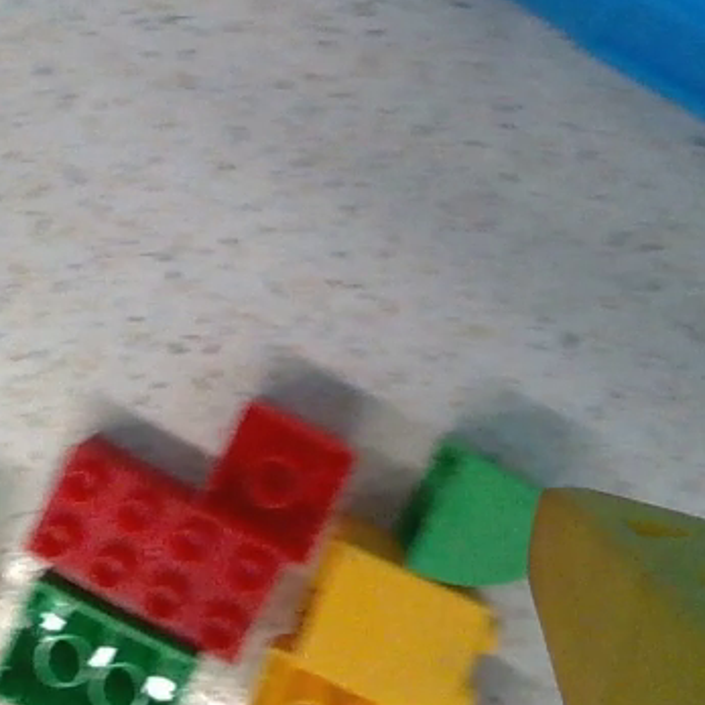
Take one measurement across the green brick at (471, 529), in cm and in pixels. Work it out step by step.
True size ≈ 3.0 cm
Opposite edges: (445, 582), (502, 467)
Size in the image = √((502 − 445)² + (582 − 467)²) = 128 px
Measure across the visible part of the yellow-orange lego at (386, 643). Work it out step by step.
True size ≈ 4.1 cm
Opposite edges: (304, 617), (472, 671)
Size in the image = √((472 − 304)² + (671 − 617)²) = 176 px
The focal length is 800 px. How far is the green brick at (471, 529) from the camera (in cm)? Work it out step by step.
Distance = focal length × true size ÷ size in the image = 800 × 3.0 ÷ 128 = 18.8 cm
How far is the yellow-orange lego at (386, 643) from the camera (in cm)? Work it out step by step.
Distance = focal length × true size ÷ size in the image = 800 × 4.1 ÷ 176 = 18.6 cm
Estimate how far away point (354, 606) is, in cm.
19.0
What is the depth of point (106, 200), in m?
0.236
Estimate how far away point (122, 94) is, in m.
0.239
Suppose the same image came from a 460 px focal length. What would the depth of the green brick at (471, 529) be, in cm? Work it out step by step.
Distance = focal length × true size ÷ size in the image = 460 × 3.0 ÷ 128 = 10.8 cm
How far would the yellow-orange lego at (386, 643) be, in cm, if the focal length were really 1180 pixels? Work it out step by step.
Distance = focal length × true size ÷ size in the image = 1180 × 4.1 ÷ 176 = 27.5 cm
